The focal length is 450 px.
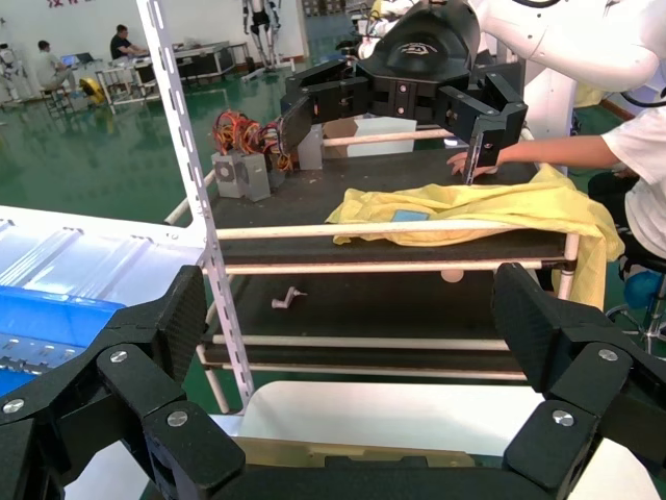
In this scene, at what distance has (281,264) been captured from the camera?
47.63 inches

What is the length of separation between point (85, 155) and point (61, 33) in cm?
245.5

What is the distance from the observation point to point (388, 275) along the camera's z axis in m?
1.696

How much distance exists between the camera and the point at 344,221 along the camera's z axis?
1.290 metres

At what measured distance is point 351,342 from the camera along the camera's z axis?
140.1 cm

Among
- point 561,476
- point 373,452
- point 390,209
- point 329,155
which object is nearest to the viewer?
point 561,476

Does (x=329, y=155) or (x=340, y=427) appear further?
(x=329, y=155)

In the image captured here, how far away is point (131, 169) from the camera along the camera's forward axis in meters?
4.207

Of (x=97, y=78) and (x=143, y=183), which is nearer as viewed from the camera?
(x=143, y=183)

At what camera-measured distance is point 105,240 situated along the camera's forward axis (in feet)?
2.365

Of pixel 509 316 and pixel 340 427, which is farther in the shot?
pixel 340 427

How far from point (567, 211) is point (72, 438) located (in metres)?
1.176

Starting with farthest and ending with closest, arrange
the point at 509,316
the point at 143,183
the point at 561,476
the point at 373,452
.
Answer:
the point at 143,183
the point at 373,452
the point at 509,316
the point at 561,476

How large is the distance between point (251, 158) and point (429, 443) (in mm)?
1082

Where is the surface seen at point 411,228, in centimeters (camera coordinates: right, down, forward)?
(19.6, -5.3, 114.4)

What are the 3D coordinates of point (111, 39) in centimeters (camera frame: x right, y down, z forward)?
(-284.5, -271.4, 574.2)

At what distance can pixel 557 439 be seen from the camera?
80mm

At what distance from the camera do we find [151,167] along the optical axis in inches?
167.14

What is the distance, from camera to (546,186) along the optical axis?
4.016ft

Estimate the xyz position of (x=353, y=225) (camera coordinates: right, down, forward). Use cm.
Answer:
(5.1, -6.2, 116.2)

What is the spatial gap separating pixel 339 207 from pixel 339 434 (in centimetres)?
76.4

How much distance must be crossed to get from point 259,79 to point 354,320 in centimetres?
511.0

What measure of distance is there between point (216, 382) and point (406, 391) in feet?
3.385
